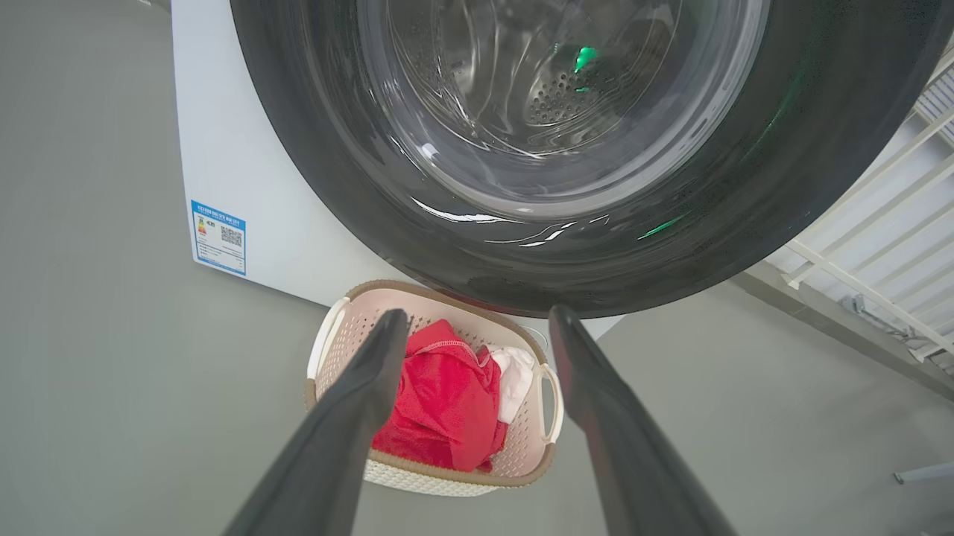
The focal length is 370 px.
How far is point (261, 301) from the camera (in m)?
0.550
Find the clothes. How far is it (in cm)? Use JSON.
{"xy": [440, 402], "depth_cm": 41.9}
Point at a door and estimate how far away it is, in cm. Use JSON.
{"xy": [358, 201], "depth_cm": 38.0}
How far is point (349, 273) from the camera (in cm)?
51.2
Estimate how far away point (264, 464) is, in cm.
41.5
